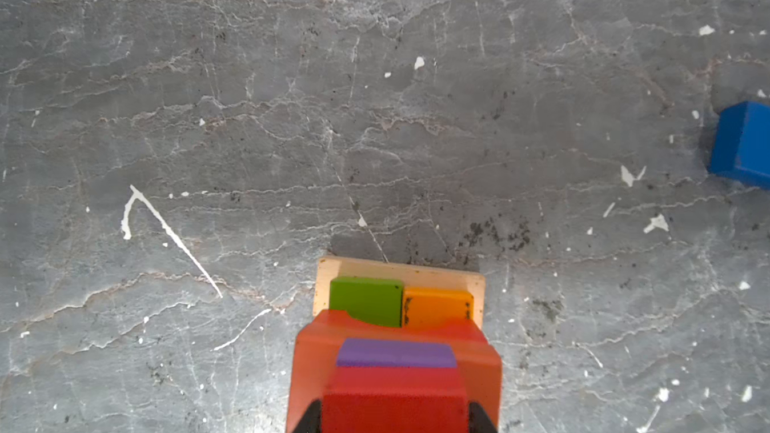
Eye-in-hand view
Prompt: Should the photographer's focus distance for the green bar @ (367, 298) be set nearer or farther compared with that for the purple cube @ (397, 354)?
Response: farther

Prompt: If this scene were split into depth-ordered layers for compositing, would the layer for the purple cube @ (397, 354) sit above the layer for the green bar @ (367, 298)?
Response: yes

